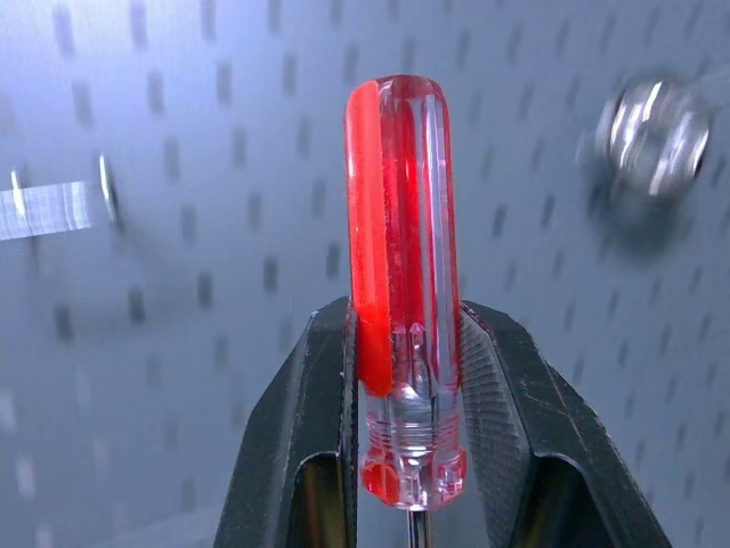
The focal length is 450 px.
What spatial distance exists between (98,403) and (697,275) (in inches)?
10.66

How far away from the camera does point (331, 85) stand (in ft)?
0.56

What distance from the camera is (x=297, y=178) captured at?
0.568ft

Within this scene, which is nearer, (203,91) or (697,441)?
(203,91)

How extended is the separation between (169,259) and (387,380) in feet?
0.35

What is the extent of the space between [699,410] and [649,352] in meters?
0.04

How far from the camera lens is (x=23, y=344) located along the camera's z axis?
0.509 ft

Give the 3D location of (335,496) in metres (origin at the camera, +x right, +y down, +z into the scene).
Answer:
(-0.004, 0.030, 0.061)

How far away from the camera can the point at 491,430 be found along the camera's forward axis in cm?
7.4

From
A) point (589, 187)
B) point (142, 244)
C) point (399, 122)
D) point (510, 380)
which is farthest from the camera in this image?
point (589, 187)

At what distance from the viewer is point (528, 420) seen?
63mm

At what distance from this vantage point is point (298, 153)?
0.567 feet

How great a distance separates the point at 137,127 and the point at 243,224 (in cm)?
5.0

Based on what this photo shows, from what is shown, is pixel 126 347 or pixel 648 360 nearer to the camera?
pixel 126 347

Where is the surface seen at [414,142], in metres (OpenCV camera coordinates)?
(0.010, -0.027, 0.090)

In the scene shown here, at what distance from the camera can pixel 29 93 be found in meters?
0.15

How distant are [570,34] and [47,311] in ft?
0.76

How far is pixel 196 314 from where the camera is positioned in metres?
0.17

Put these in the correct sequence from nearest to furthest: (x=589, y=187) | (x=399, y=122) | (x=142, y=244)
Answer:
(x=399, y=122) < (x=142, y=244) < (x=589, y=187)

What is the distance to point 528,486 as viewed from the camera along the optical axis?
0.06 m

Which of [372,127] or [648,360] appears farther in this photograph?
[648,360]

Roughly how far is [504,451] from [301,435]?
0.099 ft

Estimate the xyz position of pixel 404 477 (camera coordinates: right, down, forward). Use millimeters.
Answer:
(9, 42, 93)
